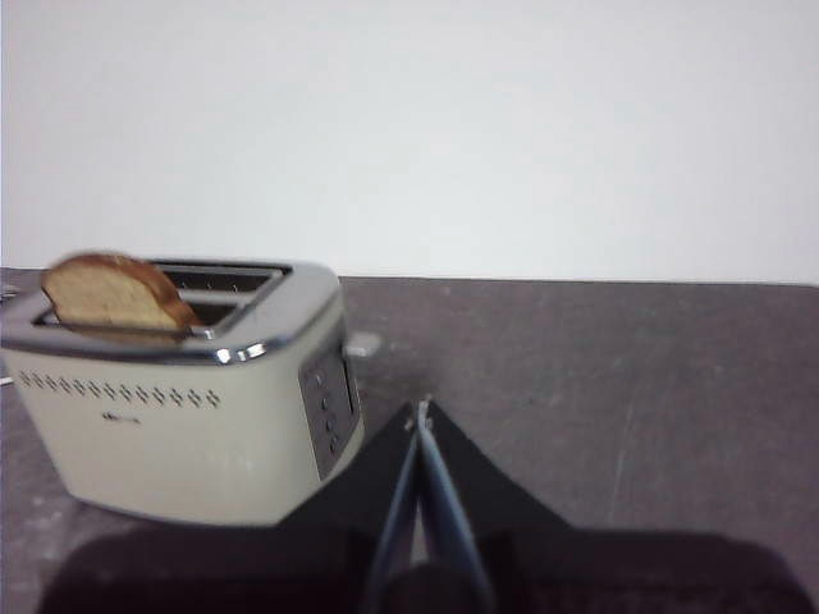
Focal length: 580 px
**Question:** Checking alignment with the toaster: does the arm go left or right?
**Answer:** left

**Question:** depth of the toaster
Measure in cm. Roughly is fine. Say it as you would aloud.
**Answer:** thirty-nine centimetres

